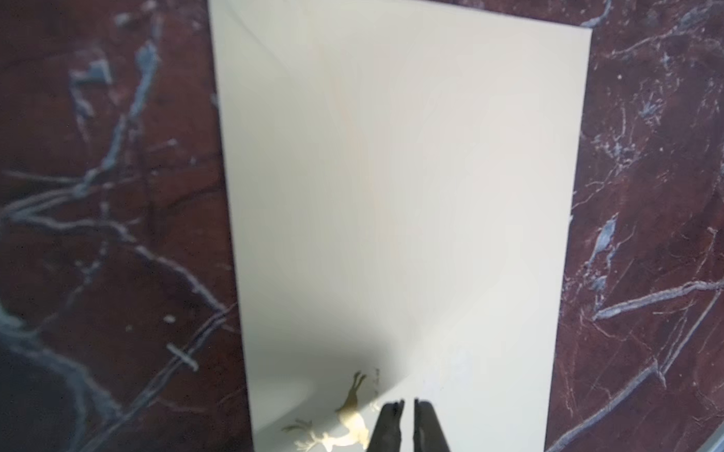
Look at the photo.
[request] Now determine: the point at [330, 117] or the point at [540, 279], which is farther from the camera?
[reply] It would be the point at [540, 279].
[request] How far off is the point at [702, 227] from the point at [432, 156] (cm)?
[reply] It's about 14.8 centimetres.
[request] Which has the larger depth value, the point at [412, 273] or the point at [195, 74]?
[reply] The point at [412, 273] is the farther one.
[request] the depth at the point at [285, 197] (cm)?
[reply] About 9.0 centimetres from the camera.
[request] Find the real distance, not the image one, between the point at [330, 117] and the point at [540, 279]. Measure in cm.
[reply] My estimate is 9.1 centimetres.
